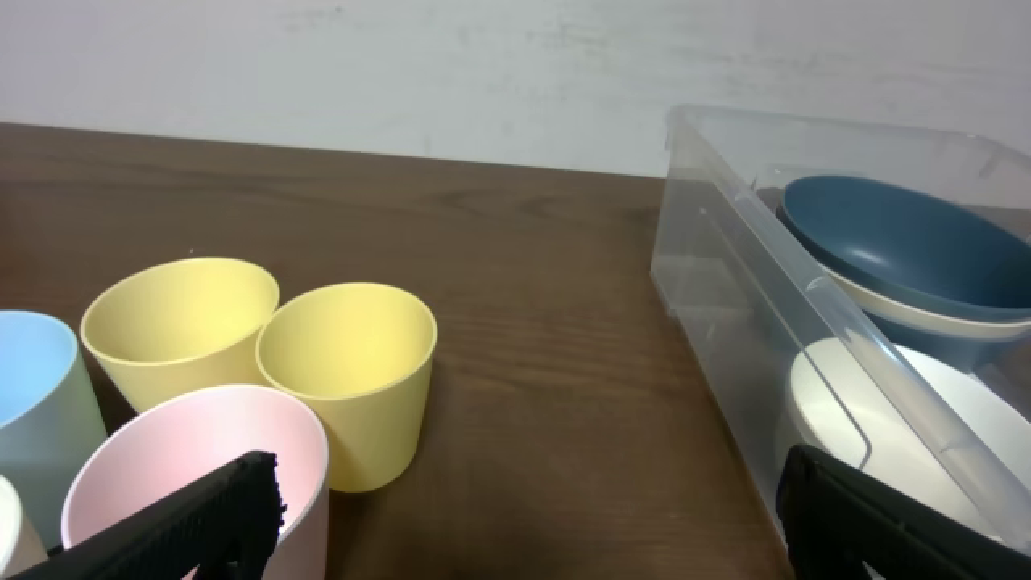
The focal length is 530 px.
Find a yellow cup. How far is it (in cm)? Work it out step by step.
Position in the image: (348, 339)
Endpoints: (315, 290), (413, 453)
Span in the image = √((413 − 315)² + (453 − 290)²) = 190 px
Physical span ≈ 9.5 cm
Distance = focal length × physical span ÷ span in the image = 530 × 9.5 ÷ 190 = 26.5 cm
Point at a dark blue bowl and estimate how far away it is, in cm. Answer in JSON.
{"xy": [899, 240], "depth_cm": 40.5}
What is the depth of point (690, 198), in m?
0.354
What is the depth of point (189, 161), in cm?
53.2
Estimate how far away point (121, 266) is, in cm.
38.8
